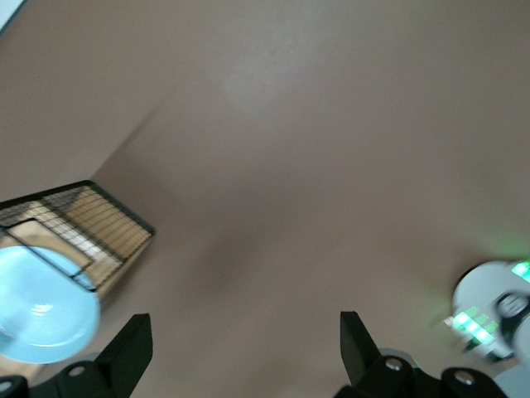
1. Camera view: the plate at 48,314 left or right of the gripper?
left
2. How far forward along the gripper's pointing direction does the plate at 48,314 sit relative to the gripper's fingertips? Answer in centimeters. Round it. Digits only.
29
